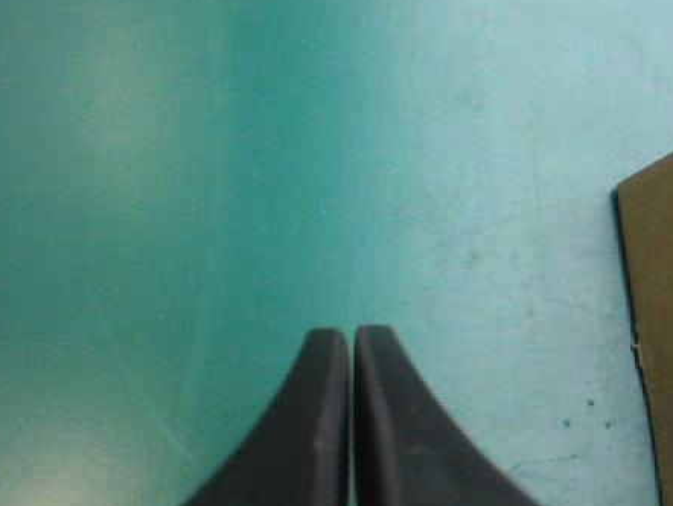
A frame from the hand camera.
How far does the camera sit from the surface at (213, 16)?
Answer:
15.3 inches
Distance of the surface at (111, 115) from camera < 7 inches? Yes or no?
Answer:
No
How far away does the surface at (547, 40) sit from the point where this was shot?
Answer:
14.8 inches
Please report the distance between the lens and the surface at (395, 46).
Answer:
14.9 inches
